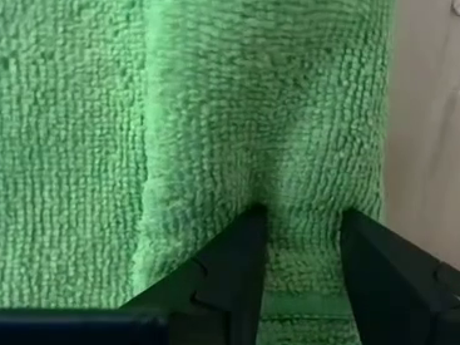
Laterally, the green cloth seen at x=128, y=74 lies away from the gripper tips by 5 centimeters to the left.
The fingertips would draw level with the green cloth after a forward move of 1 centimeter.
